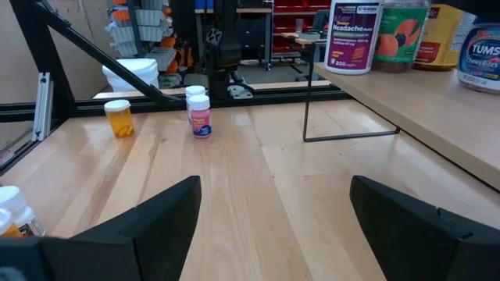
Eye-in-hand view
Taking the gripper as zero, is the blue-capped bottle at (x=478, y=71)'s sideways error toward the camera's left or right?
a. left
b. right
b.
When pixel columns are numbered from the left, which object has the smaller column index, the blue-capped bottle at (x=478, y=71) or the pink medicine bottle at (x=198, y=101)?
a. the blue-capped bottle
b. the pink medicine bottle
b.
